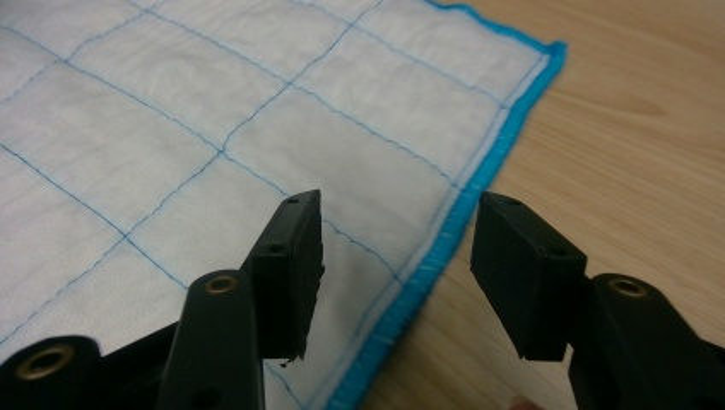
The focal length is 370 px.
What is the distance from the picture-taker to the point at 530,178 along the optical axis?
14.2 cm

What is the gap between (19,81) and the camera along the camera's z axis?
0.548ft

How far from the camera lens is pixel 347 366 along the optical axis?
10.9 centimetres

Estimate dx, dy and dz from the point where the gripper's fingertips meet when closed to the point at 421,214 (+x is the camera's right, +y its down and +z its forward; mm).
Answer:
(13, -3, 21)

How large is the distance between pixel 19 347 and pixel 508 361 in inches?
5.75

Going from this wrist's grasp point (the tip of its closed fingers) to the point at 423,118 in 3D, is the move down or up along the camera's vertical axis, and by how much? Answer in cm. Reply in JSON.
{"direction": "up", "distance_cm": 4.3}

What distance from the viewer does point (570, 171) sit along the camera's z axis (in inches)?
5.65

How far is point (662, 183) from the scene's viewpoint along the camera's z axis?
14.1cm

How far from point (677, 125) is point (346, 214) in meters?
0.14

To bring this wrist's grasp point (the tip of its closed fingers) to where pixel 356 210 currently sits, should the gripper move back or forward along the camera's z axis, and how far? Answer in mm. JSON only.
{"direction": "forward", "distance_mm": 22}

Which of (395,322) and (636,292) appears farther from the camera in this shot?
(395,322)

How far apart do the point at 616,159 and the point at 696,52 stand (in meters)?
0.09

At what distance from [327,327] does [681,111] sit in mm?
173

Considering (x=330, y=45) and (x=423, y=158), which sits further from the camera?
(x=330, y=45)

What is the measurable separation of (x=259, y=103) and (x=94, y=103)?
0.235 feet

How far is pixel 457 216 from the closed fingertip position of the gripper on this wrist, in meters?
0.03

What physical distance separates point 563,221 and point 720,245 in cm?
5.3

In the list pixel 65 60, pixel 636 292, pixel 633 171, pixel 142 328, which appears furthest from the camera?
pixel 65 60

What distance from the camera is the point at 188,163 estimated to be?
144mm

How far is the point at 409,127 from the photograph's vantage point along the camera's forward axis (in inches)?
6.06

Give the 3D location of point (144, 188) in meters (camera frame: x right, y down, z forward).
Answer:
(-0.082, -0.006, 0.139)

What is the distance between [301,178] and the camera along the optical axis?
0.14 m

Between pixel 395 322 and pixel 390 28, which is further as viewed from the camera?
pixel 390 28

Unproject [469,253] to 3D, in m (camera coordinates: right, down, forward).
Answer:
(0.037, 0.017, 0.127)

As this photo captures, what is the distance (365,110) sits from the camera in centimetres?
15.8

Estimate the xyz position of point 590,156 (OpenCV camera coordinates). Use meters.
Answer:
(0.091, -0.019, 0.147)

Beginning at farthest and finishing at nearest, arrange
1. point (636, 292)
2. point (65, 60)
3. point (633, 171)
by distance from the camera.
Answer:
point (65, 60)
point (633, 171)
point (636, 292)
